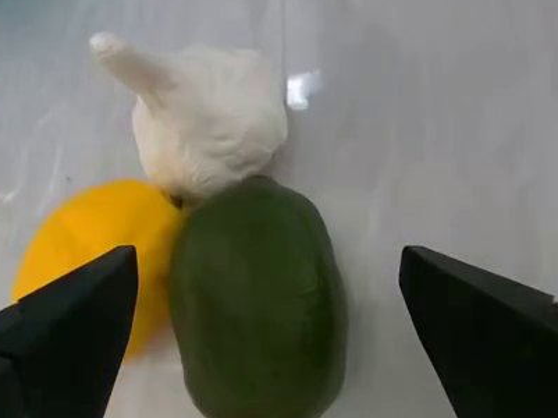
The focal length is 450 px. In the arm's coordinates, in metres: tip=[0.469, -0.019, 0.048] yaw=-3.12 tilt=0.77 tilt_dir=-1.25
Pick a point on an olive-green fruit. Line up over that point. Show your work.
Olive-green fruit: pixel (258, 305)
Going straight down, the gripper lands at: (273, 276)
Gap right in the picture ≈ -0.004 m
Gap up in the picture ≈ -0.007 m
Picture right, in the arm's axes = (cos(yaw), sin(yaw)) = (cos(-3.12), sin(-3.12)) = (-1.000, -0.022)
Picture up, in the arm's axes = (-sin(yaw), cos(yaw)) = (0.022, -1.000)
Move = gap right · picture right + gap up · picture up = -0.004 · (-1.000, -0.022) + (-0.007) · (0.022, -1.000) = (0.004, 0.007) m
New position = tip + move = (0.469, -0.019) + (0.004, 0.007) = (0.473, -0.012) m
Length of the move = √(0.004² + 0.007²) = 0.008 m
Already lined up (within 0.02 m)? 0.008 < 0.02, so yes
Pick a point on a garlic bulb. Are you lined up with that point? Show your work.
Garlic bulb: pixel (203, 116)
Going straight down, the gripper lands at: (273, 276)
Gap right in the picture ≈ -0.021 m
Gap up in the picture ≈ 0.051 m
Picture right, in the arm's axes = (cos(yaw), sin(yaw)) = (cos(-3.12), sin(-3.12)) = (-1.000, -0.022)
Picture up, in the arm's axes = (-sin(yaw), cos(yaw)) = (0.022, -1.000)
Move = gap right · picture right + gap up · picture up = -0.021 · (-1.000, -0.022) + 0.051 · (0.022, -1.000) = (0.022, -0.051) m
New position = tip + move = (0.469, -0.019) + (0.022, -0.051) = (0.491, -0.070) m
Length of the move = √(0.022² + (-0.051)²) = 0.056 m
Lined up (within 0.02 m)? 0.056 ≥ 0.02, so no
